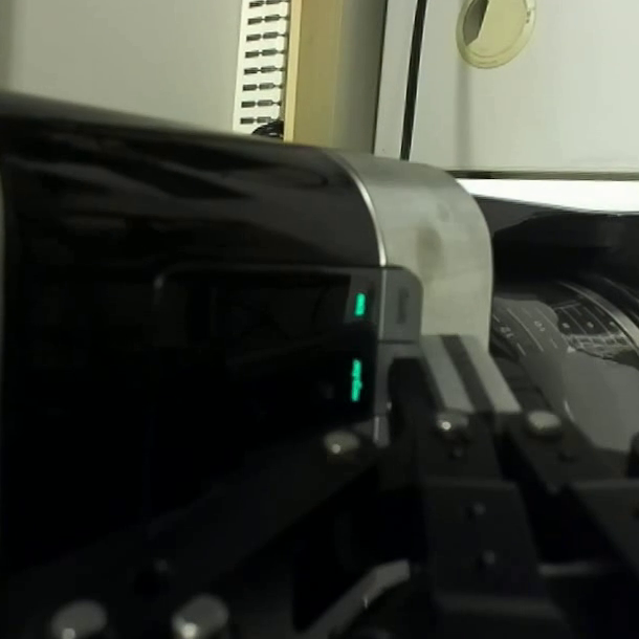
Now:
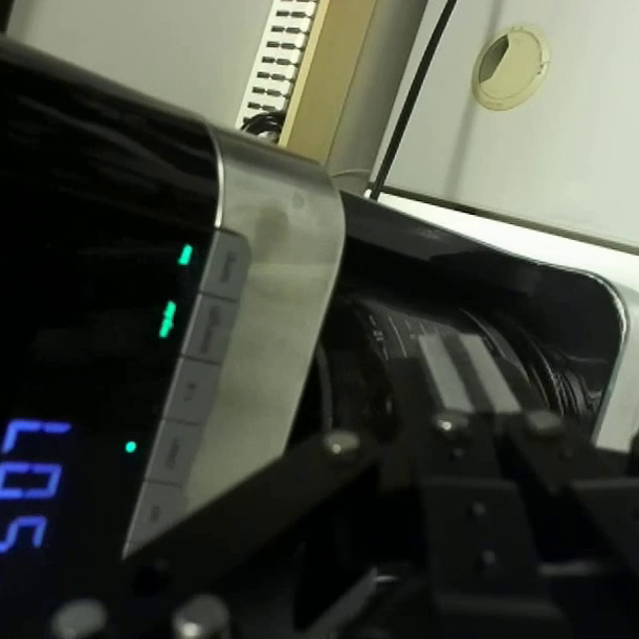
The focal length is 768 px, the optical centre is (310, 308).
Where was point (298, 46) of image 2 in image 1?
[279, 50]
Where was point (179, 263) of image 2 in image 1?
[356, 316]
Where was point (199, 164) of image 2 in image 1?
[347, 202]
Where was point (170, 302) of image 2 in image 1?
[355, 360]
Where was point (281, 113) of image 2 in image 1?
[279, 122]
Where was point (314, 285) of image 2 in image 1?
[476, 297]
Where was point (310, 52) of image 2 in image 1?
[294, 54]
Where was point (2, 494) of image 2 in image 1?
hidden
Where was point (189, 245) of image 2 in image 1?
[361, 294]
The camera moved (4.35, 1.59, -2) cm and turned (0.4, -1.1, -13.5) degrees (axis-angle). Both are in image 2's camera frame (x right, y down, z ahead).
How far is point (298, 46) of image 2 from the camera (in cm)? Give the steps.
In image 1: (279, 50)
Lens distortion: small
Corrected for the turn = (279, 50) rotated by (-0.4, 1.1, 13.5) degrees = (354, 57)
Disparity in x = 354 − 298 = 56 px
Pixels from centre = 354 − 310 = 44 px
Depth = (focal length × move right − pixels from centre × move ahead) / disparity = (768 × 4.35 − 44 × (-2)) / 56 = (3340.8 − (-88)) / 56 = 3428.8 / 56 = 61.2 cm
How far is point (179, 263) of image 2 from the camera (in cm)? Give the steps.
In image 1: (356, 316)
Lens distortion: small
Corrected for the turn = (356, 316) rotated by (-0.4, 1.1, 13.5) degrees = (367, 334)
Disparity in x = 367 − 179 = 188 px
Pixels from centre = 367 − 310 = 57 px
Depth = (focal length × move right − pixels from centre × move ahead) / disparity = (768 × 4.35 − 57 × (-2)) / 188 = (3340.8 − (-114)) / 188 = 3454.8 / 188 = 18.4 cm
